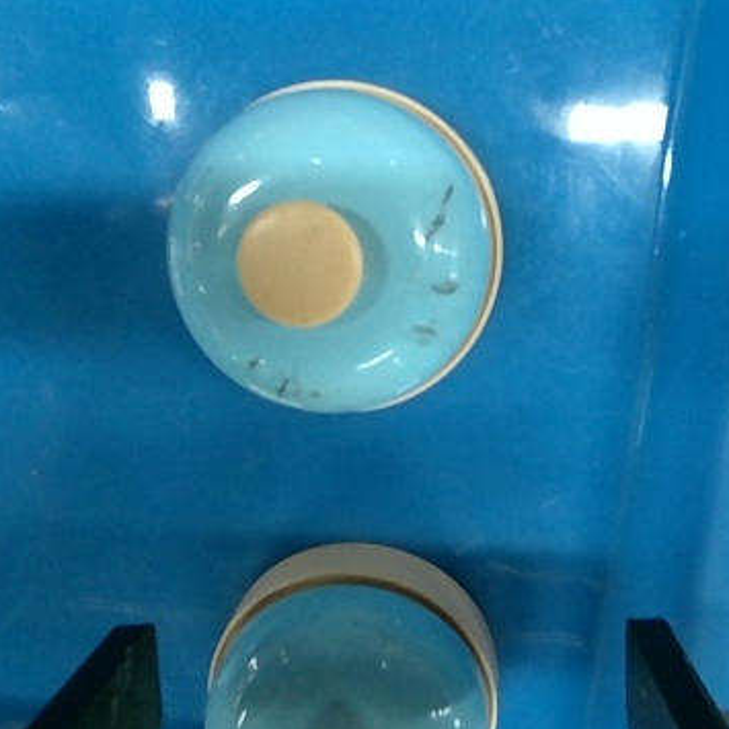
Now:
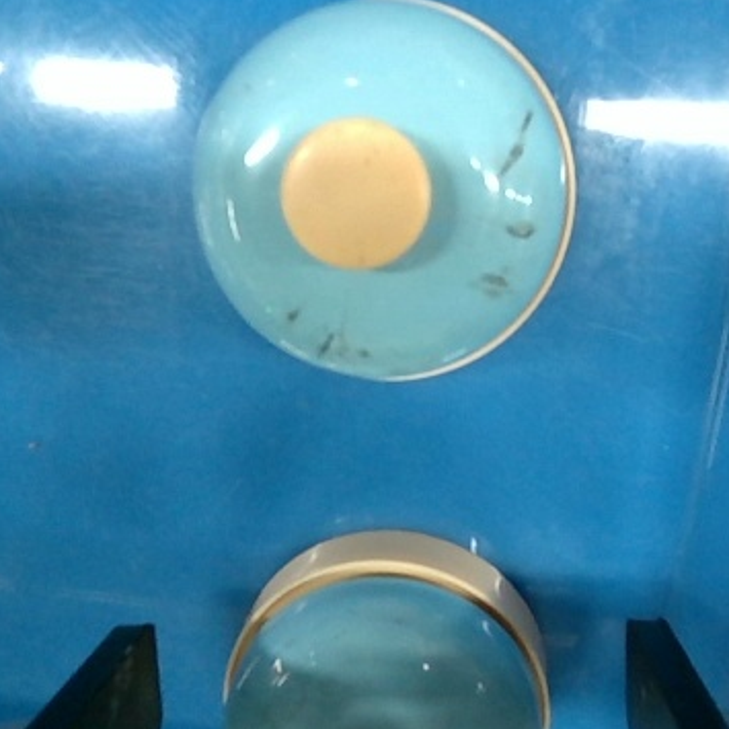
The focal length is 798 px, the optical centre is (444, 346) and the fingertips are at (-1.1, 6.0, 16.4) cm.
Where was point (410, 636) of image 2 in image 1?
[366, 636]
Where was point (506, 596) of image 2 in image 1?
[451, 594]
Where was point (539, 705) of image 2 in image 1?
[484, 692]
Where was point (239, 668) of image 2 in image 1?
[220, 667]
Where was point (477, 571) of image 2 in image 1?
[425, 575]
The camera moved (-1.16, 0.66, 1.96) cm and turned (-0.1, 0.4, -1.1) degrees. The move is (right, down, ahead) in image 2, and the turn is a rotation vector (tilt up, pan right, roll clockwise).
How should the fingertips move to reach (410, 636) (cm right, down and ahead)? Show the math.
In image 1: (366, 636)
Lens distortion: small
With the camera's turn undone = (366, 636) rotated by (0.1, -0.4, 1.1) degrees = (355, 633)
Shift in x = 355 − 410 = -55 px
Pixels from centre = 355 − 444 = -89 px
Depth = (focal length × move right − pixels from centre × move ahead) ÷ shift = (798 × (-1.16) − (-89) × 1.96) ÷ (-55) = (-925.68 − (-174.44)) ÷ (-55) = -751.24 ÷ (-55) = 13.7 cm
Right of the camera = (x − centre x) × depth ÷ focal length = (410 − 444) × 13.7 ÷ 798 = -0.6 cm
Down from the camera = (y − centre y) × depth ÷ focal length = (636 − 346) × 13.7 ÷ 798 = 5.0 cm
From the fingertips = (right, down, depth) − fingertips = (-0.6, 5.0, 13.7) − (-1.1, 6.0, 16.4) = (0.5, -1.0, -2.7) cm
If I closed now, would that point be between the fingertips? maybe
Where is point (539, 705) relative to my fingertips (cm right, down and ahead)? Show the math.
In image 1: (484, 692)
Lens distortion: small
With the camera's turn undone = (484, 692) rotated by (0.1, -0.4, 1.1) degrees = (472, 691)
Shift in x = 472 − 539 = -67 px
Pixels from centre = 472 − 444 = 28 px
Depth = (focal length × move right − pixels from centre × move ahead) ÷ shift = (798 × (-1.16) − 28 × 1.96) ÷ (-67) = (-925.68 − 54.88) ÷ (-67) = -980.56 ÷ (-67) = 14.6 cm
Right of the camera = (x − centre x) × depth ÷ focal length = (539 − 444) × 14.6 ÷ 798 = 1.7 cm
Down from the camera = (y − centre y) × depth ÷ focal length = (705 − 346) × 14.6 ÷ 798 = 6.6 cm
From the fingertips = (right, down, depth) − fingertips = (1.7, 6.6, 14.6) − (-1.1, 6.0, 16.4) = (2.8, 0.6, -1.8) cm
If I closed now, would that point be between the fingertips? maybe
